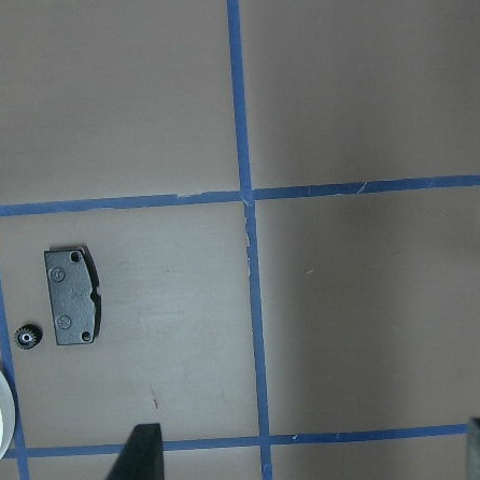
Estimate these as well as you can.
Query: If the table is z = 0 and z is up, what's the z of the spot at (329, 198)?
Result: It's 0.0cm up.
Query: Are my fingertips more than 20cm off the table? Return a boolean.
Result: true
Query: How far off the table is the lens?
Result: It's 45.1cm up.
